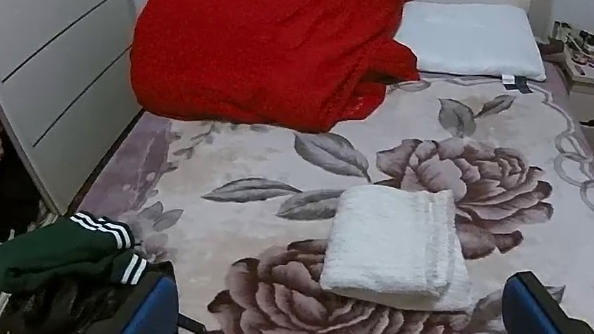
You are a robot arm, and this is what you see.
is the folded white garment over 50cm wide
No
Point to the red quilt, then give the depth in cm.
column 266, row 28, 103cm
